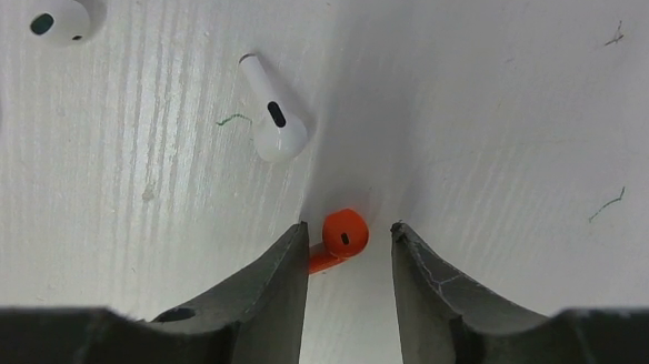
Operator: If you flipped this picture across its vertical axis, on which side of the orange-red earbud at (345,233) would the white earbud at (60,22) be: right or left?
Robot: right
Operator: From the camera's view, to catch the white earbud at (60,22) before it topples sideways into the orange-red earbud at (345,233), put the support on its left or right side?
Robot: right
